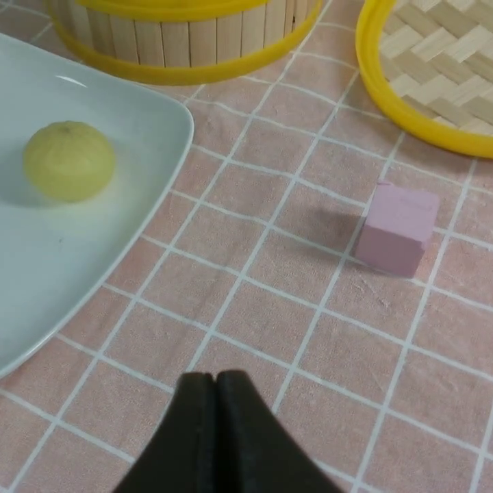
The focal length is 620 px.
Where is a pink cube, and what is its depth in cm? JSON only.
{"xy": [403, 209], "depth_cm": 33.7}
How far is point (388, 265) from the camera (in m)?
0.351
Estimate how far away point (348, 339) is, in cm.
33.3
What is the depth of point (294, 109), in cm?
43.5
